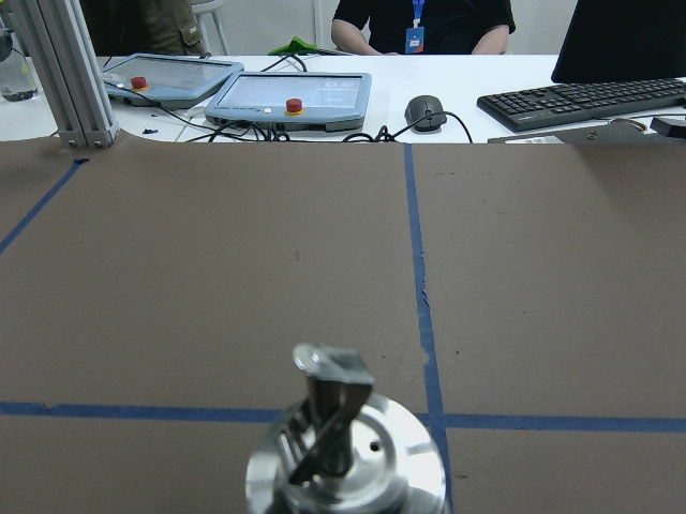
> How far is the surface at (612,432) from where the picture was taken? Report lengths in metres.
approx. 0.317 m
> Determine the additional camera distance of the surface at (571,125) over the surface at (477,334). Report lengths in metres.
approx. 0.521 m
> Relative to the camera, is the surface at (5,131) nearer than the surface at (516,425)?
no
> I want to know how far the surface at (319,36) is from the camera. Report lengths in metres.
approx. 2.390 m
> Determine the distance from the surface at (612,432) to the surface at (477,334). Report lengths in metres.
approx. 0.109 m
> Estimate how far the surface at (571,125) lies from the surface at (638,411) in the physical scene. Report lengths in metres.
approx. 0.704 m
